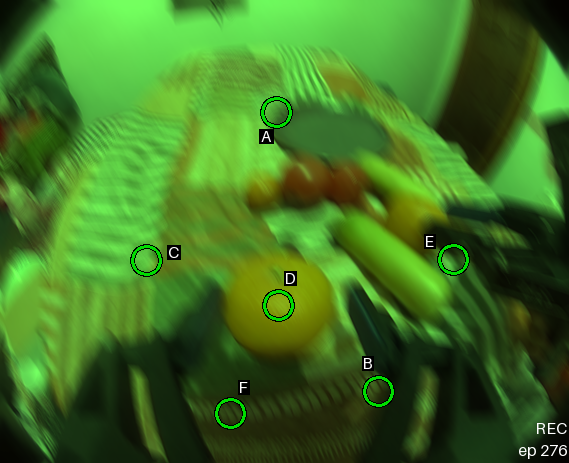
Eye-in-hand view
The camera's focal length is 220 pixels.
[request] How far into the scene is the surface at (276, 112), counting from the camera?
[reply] Roughly 330 mm
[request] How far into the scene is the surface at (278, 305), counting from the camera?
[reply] Roughly 104 mm
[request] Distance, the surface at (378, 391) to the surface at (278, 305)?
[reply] Roughly 83 mm
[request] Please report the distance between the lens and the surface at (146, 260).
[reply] Roughly 171 mm
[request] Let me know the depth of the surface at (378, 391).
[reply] Roughly 95 mm
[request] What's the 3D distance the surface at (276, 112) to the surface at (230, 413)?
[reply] Roughly 391 mm
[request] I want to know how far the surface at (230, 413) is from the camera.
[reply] Roughly 101 mm
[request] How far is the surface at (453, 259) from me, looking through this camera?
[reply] Roughly 168 mm
